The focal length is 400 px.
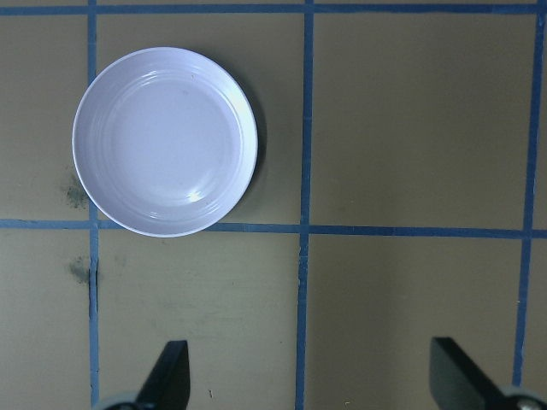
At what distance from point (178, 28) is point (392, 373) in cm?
44.7

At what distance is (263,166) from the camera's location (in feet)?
1.418

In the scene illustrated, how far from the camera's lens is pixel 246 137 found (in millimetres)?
418

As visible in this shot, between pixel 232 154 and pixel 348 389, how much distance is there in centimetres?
29.3

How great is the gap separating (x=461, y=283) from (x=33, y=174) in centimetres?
49.1

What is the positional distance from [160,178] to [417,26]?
0.320 metres

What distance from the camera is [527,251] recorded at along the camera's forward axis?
42.2cm

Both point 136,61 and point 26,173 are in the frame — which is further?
point 26,173

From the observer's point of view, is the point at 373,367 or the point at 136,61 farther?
the point at 373,367

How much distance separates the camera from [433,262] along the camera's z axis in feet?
1.406

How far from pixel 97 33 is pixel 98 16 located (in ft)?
0.061

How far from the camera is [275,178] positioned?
1.418ft

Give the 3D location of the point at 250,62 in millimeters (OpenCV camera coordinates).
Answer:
(-30, -151, 427)

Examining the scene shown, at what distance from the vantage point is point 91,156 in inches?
16.72

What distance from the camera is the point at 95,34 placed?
434 mm

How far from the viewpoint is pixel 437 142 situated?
1.381 feet

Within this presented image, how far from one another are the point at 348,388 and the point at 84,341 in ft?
1.006

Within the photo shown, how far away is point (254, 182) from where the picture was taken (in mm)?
434

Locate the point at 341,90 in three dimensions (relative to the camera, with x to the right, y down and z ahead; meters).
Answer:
(0.067, -0.120, 0.423)

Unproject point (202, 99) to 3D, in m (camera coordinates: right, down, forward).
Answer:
(-0.083, -0.112, 0.428)

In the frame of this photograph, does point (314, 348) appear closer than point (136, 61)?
No
